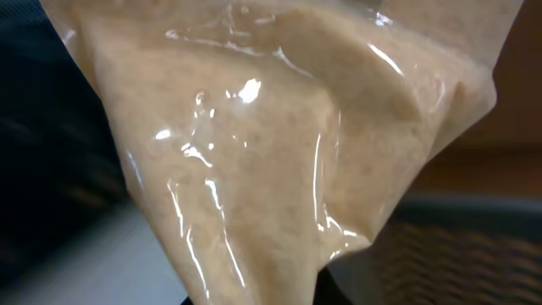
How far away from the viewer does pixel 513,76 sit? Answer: 705 mm
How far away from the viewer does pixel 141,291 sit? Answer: 330 mm
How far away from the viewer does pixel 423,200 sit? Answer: 326 mm
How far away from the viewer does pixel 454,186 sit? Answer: 698 mm
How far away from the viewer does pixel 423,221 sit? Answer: 334 mm
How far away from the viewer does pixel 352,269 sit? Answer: 378 mm
